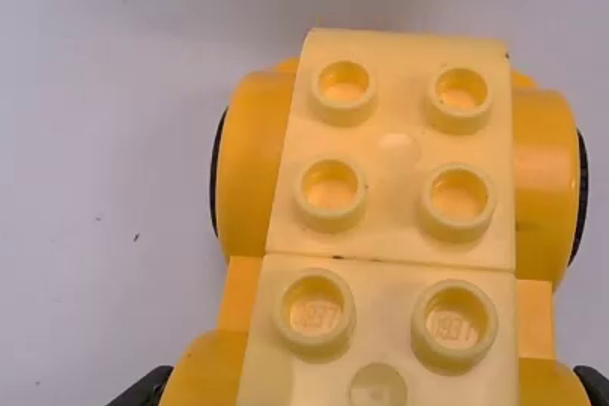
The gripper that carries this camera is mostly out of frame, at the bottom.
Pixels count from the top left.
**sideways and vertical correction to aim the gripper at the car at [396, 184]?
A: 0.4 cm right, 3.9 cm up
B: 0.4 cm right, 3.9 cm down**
A

